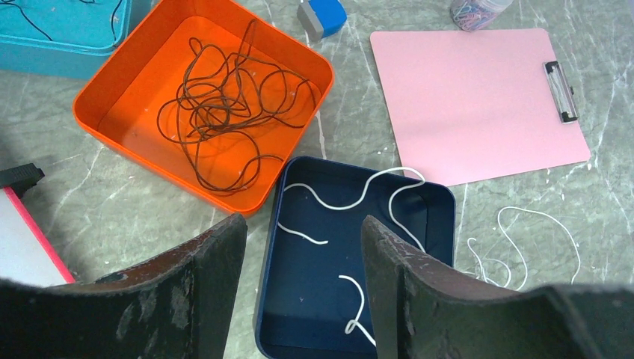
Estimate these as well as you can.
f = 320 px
Q: Picture-wise, does getting the orange tray at pixel (135, 82) to the navy tray at pixel (309, 302) require moving it down or up?
A: up
B: down
A: B
Q: Relative position in the image: is the orange tray at pixel (135, 82) right or left of the navy tray at pixel (309, 302)?
A: left
B: right
A: A
Q: If the camera-carrying gripper advances 20 millimeters, do the fingertips stop short of the point even with the navy tray at pixel (309, 302)?
A: Yes
B: No
A: A
